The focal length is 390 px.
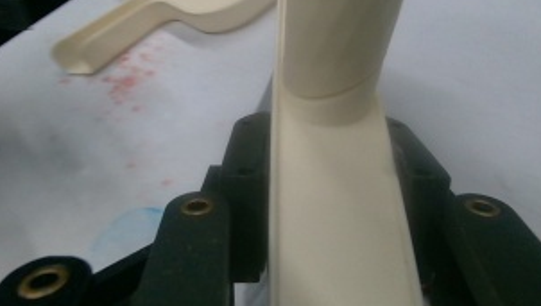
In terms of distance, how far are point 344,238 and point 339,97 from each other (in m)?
0.035

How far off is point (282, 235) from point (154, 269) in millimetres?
27

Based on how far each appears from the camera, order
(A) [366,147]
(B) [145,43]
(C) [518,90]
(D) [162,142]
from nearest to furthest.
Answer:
(A) [366,147] → (C) [518,90] → (D) [162,142] → (B) [145,43]

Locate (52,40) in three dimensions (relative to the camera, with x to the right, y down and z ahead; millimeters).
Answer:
(-188, -98, 338)

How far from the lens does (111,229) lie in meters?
0.192

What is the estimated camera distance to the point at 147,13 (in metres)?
0.287

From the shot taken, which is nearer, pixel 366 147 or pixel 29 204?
pixel 366 147

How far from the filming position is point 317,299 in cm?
6.9

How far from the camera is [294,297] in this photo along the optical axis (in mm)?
70

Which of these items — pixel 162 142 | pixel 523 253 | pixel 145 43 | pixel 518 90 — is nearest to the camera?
pixel 523 253

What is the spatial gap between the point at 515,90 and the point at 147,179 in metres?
0.181

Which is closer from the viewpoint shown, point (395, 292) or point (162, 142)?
point (395, 292)

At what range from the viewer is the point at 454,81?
7.07 inches

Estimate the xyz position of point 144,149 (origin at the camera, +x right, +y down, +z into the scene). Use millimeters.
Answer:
(-70, -2, 219)

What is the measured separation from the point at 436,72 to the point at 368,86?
11.2 centimetres

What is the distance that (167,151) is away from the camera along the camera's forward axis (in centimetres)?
21.2

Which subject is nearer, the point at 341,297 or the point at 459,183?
the point at 341,297

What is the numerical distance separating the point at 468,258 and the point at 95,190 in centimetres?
19.5

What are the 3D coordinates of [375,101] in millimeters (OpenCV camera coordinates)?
(28, -14, 101)

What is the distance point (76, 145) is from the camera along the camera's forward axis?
0.789ft

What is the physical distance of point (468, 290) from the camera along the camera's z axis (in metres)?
0.063

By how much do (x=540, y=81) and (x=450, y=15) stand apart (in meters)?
0.064

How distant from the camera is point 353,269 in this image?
0.072 meters
